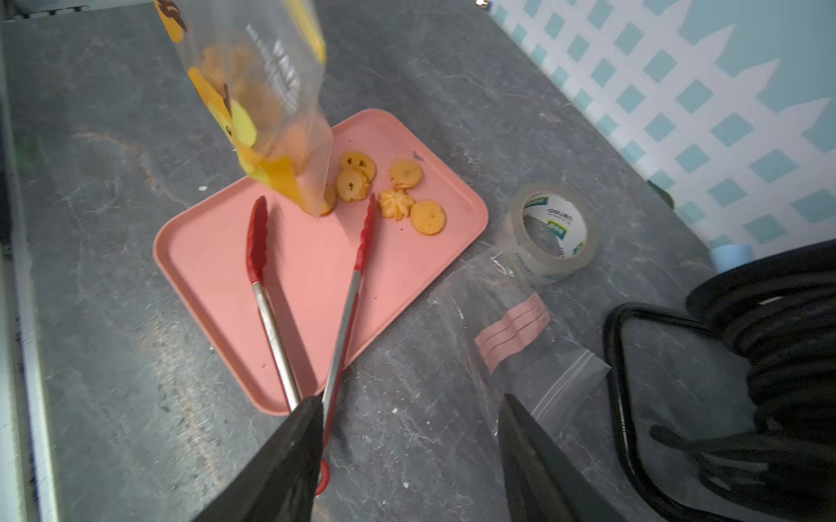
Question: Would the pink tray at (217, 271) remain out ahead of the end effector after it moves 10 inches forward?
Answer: No.

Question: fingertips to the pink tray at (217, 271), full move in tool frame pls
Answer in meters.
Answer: 0.193 meters to the left, 0.056 meters down, 0.186 meters forward.

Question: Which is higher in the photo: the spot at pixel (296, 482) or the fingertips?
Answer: The fingertips.

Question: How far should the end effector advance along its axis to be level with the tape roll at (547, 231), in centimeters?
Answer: Roughly 28.4 centimeters.

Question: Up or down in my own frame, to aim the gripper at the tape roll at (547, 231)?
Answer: Down.

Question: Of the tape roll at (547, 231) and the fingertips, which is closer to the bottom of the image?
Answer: The fingertips.

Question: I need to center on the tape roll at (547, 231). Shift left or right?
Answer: Right.

